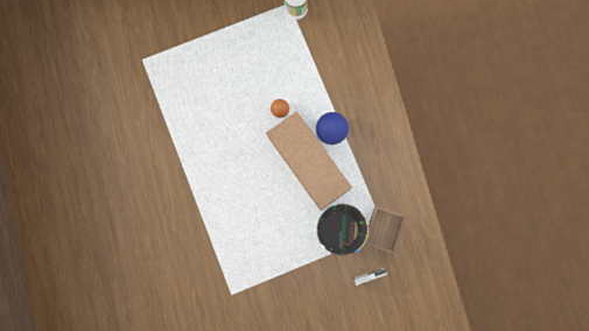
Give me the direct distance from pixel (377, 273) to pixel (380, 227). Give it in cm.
10 centimetres
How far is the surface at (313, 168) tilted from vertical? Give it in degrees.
90 degrees
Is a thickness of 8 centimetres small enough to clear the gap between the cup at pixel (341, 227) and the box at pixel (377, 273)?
no
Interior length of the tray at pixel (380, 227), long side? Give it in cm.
7 centimetres
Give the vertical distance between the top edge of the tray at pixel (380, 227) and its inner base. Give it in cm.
1 centimetre
